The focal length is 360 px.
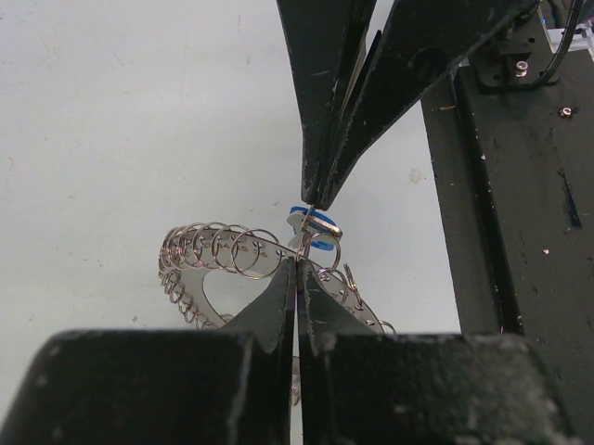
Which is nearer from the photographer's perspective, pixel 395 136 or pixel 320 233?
pixel 320 233

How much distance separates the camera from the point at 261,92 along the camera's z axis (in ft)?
1.15

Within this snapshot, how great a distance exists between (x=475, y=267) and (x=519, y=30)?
0.785ft

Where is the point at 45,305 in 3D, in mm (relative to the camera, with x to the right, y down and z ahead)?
(-209, 66, 294)

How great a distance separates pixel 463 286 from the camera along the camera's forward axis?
0.28m

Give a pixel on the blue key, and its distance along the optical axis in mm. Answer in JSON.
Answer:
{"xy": [314, 229], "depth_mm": 160}

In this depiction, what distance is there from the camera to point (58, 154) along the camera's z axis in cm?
34.5

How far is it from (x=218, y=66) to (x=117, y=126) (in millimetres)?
117

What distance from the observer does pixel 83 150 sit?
344mm

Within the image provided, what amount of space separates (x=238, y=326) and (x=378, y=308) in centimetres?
20.8

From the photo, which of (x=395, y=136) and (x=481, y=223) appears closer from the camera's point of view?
(x=481, y=223)

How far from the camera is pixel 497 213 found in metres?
0.29

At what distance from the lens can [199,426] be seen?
0.097 ft

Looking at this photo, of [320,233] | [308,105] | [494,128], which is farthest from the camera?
[494,128]

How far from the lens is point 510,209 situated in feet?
0.95

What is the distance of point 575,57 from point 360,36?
14.15 inches

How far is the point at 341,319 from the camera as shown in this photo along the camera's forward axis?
86mm

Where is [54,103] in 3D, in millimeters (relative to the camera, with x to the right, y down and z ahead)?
(-252, -125, 368)

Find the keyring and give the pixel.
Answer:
(209,252)
